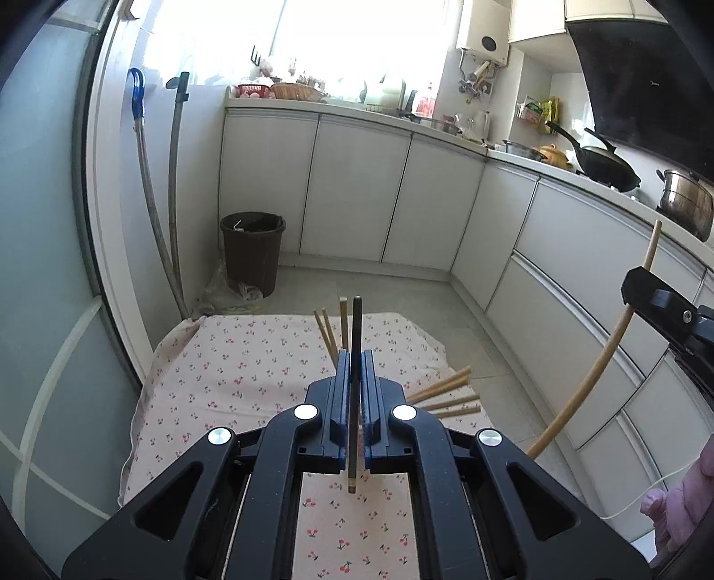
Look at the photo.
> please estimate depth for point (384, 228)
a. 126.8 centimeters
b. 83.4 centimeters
a
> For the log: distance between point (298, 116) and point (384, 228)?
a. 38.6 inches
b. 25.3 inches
b
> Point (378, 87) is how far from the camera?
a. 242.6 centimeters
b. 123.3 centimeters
b
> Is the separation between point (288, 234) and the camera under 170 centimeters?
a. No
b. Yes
b
